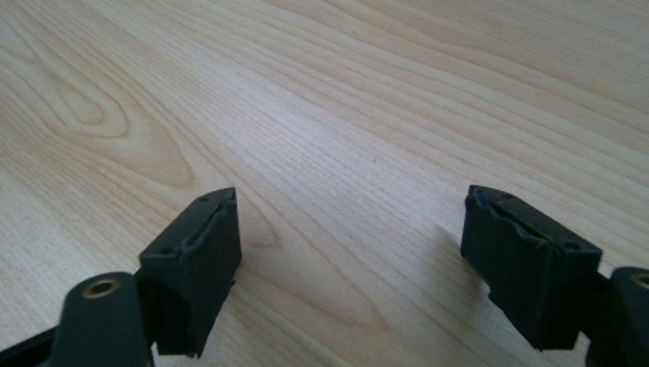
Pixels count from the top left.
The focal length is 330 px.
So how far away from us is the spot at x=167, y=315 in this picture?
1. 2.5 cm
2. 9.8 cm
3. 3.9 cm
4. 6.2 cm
4.

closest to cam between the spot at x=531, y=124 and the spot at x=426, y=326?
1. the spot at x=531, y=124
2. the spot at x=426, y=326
2.

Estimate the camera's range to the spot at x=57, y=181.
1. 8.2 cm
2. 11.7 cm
2.

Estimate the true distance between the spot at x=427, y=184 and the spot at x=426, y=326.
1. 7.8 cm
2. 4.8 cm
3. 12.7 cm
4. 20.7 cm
2.

